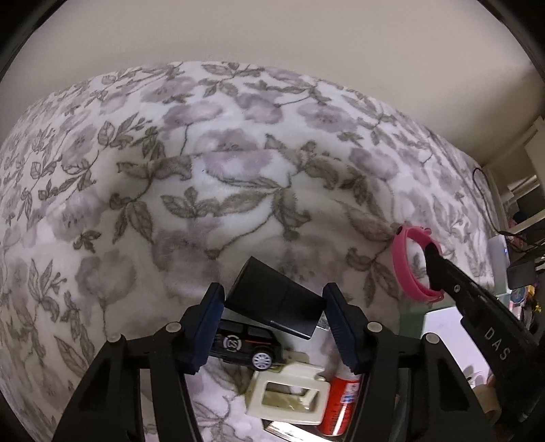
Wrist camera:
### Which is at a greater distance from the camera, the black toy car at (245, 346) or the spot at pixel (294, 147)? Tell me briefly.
The spot at pixel (294, 147).

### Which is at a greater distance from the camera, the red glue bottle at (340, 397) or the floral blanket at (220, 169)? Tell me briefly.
The floral blanket.

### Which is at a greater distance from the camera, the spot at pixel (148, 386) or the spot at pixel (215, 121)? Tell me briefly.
The spot at pixel (215, 121).

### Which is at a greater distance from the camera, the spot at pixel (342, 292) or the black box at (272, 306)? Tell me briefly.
The spot at pixel (342, 292).

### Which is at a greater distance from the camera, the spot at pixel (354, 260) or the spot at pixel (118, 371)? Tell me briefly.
The spot at pixel (354, 260).

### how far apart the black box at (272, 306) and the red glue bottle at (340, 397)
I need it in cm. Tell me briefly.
About 9.5 cm.

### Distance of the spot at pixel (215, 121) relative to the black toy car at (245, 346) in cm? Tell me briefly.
~20.2 cm

